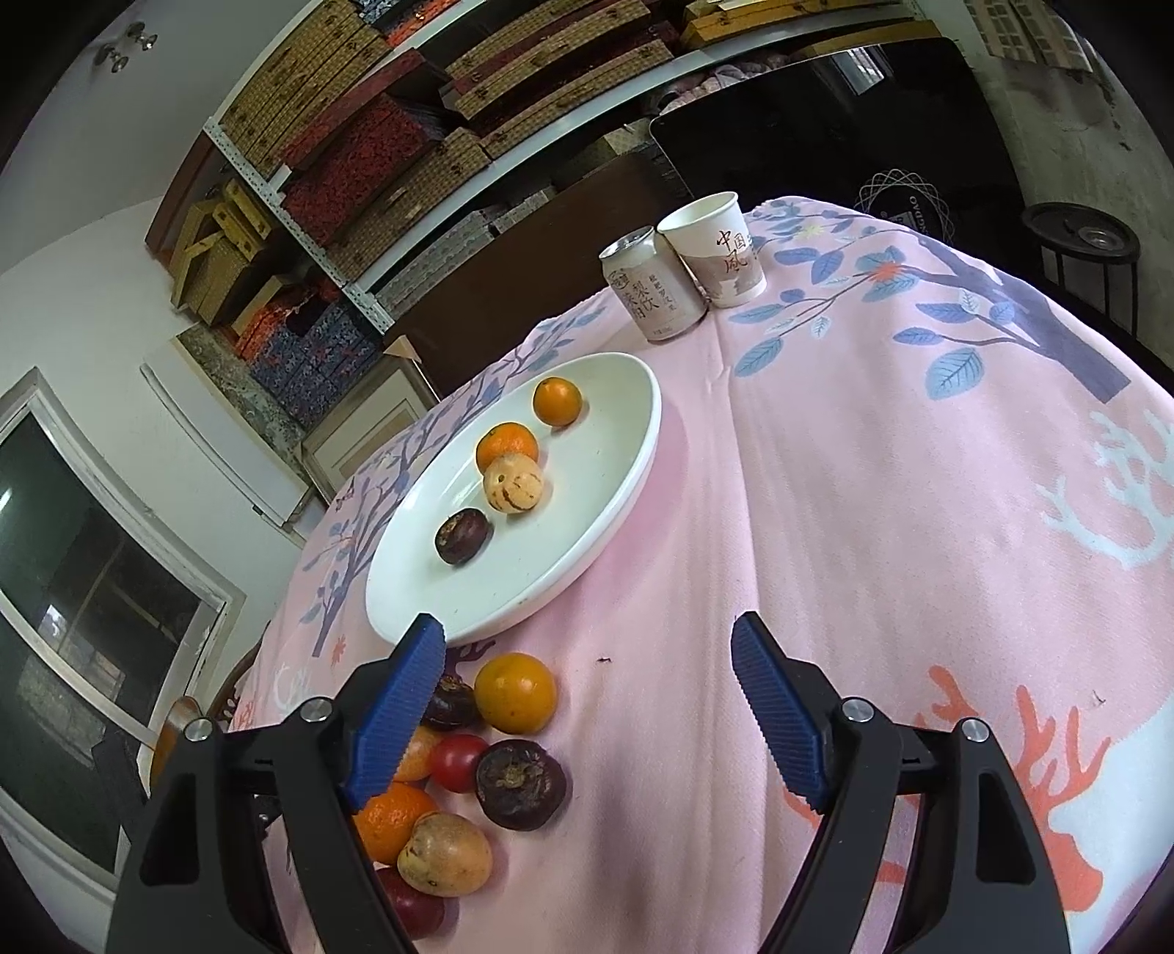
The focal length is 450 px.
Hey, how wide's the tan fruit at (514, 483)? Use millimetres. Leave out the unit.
40
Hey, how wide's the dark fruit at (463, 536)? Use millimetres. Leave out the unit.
43
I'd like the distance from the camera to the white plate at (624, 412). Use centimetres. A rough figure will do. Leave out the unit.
31
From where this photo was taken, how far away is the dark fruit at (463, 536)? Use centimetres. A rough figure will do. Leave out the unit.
30
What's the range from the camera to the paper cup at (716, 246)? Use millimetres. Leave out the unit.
297
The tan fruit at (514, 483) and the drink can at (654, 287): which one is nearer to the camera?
tan fruit
